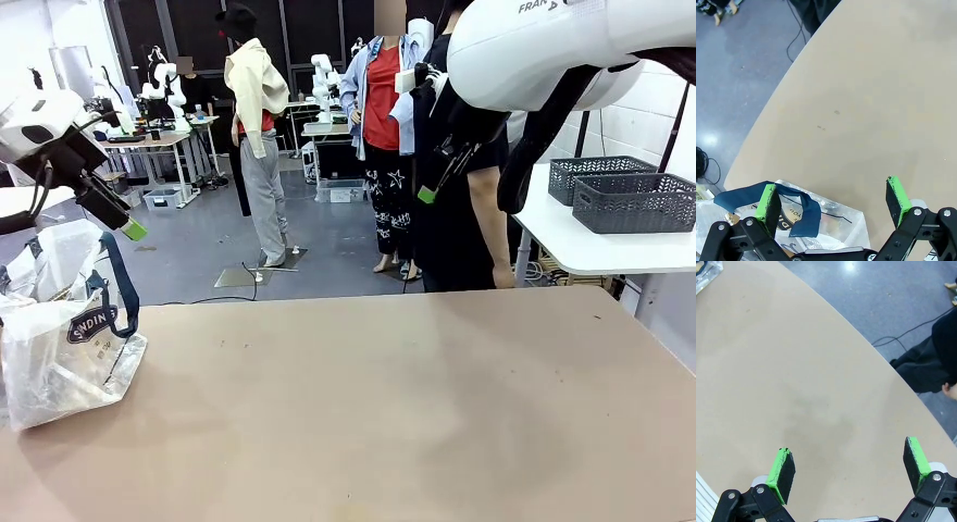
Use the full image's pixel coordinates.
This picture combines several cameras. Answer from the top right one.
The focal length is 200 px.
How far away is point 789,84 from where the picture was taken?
0.54 m

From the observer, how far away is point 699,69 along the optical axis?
73.12 inches

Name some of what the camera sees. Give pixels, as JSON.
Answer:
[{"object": "bag", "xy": [821, 222]}]

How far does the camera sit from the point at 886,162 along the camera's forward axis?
452mm

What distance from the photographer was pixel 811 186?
48.5 cm

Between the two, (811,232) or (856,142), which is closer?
(811,232)

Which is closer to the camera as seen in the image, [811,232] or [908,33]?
[811,232]

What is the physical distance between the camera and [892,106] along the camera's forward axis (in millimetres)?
465

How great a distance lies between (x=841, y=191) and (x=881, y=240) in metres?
0.17

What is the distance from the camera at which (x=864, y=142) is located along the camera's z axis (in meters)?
0.47

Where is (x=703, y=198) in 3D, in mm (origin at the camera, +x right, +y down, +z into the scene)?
(-1050, 563, 1375)

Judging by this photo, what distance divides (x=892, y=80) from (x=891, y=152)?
0.18 m

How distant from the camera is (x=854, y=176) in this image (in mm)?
465

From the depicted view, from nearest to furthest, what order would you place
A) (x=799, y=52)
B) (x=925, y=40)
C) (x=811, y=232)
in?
(x=811, y=232), (x=925, y=40), (x=799, y=52)

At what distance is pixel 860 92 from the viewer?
489 millimetres

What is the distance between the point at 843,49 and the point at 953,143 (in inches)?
15.12

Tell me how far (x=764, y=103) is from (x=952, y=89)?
144.9 centimetres

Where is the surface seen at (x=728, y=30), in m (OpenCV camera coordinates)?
(-1.121, -1.121, 1.841)
